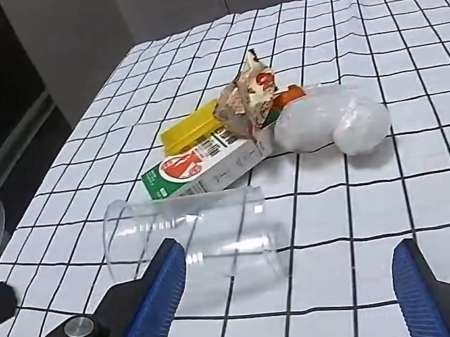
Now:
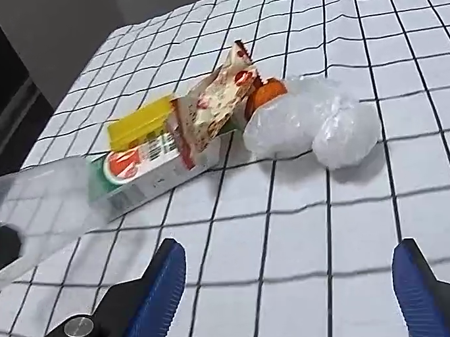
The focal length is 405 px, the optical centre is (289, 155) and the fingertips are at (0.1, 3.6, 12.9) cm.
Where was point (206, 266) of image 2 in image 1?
[241, 243]
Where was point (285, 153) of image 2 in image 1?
[308, 145]
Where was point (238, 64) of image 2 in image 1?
[256, 67]
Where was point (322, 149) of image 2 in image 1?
[342, 136]
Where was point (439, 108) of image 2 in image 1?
[439, 109]
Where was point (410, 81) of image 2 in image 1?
[413, 87]
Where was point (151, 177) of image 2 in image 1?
[214, 171]
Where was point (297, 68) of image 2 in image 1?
[313, 78]
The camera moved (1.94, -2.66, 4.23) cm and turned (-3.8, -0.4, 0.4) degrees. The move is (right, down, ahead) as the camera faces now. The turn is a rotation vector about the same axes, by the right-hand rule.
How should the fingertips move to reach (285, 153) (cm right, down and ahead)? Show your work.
Same point in image 1: (308, 145)
Lens distortion: small
Without the rotation = (308, 145) rotated by (3.8, 0.4, -0.4) degrees = (311, 118)
Shift in y = 118 - 153 = -35 px
Pixels from centre = 118 - 155 = -37 px
Depth = (focal length * move down - pixels from centre * move ahead) / shift = (405 * (-2.66) - (-37) * 4.23) / (-35) = (-1077.3 - (-156.51)) / (-35) = -920.79 / (-35) = 26.3 cm
Right of the camera = (x - centre x) * depth / focal length = (285 - 289) * 26.3 / 405 = -0.3 cm
Down from the camera = (y - centre y) * depth / focal length = (153 - 155) * 26.3 / 405 = -0.1 cm
Offset = (right, down, depth) - fingertips = (-0.3, -0.1, 26.3) - (0.1, 3.6, 12.9) = (-0.4, -3.7, 13.4) cm
Between the fingers? no
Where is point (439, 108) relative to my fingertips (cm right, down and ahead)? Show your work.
Same point in image 1: (439, 109)
Lens distortion: small
Without the rotation = (439, 109) rotated by (3.8, 0.4, -0.4) degrees = (443, 80)
Shift in y = 80 - 108 = -28 px
Pixels from centre = 80 - 155 = -75 px
Depth = (focal length * move down - pixels from centre * move ahead) / shift = (405 * (-2.66) - (-75) * 4.23) / (-28) = (-1077.3 - (-317.25)) / (-28) = -760.05 / (-28) = 27.1 cm
Right of the camera ≈ 10.7 cm
Down from the camera ≈ -3.4 cm
Offset = (right, down, depth) - fingertips = (10.7, -3.4, 27.1) - (0.1, 3.6, 12.9) = (10.6, -7.0, 14.2) cm
Between the fingers? no
